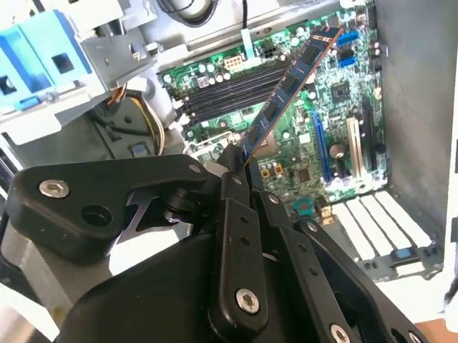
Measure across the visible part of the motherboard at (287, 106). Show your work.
Real size: about 25.1 cm
Opposite edges: (266, 38), (324, 223)
Size in pixels = sqrt((324 - 266)^2 + (223 - 38)^2) = 194 px
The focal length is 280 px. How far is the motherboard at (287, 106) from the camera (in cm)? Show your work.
Depth = focal length * real size / size in pixels = 280 * 25.1 / 194 = 36.2 cm
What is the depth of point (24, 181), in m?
0.066
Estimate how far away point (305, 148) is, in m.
0.375
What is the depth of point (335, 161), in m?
0.382
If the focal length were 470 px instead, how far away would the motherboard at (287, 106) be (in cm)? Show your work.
Depth = focal length * real size / size in pixels = 470 * 25.1 / 194 = 60.8 cm
